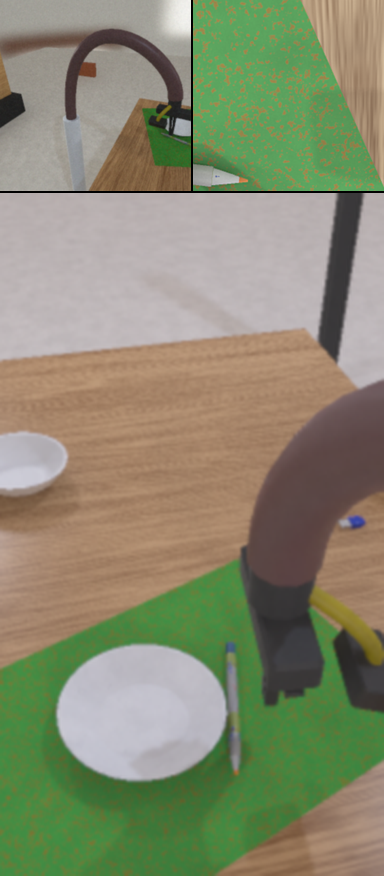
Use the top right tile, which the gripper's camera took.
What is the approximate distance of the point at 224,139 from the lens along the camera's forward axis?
126 mm

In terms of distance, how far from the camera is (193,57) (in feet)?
0.353

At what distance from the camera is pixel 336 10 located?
113 mm

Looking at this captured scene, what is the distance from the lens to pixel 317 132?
0.133 metres

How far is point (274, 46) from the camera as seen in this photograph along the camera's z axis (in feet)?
0.371

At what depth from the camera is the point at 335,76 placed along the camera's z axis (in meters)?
0.124

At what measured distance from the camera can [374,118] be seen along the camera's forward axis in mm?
136
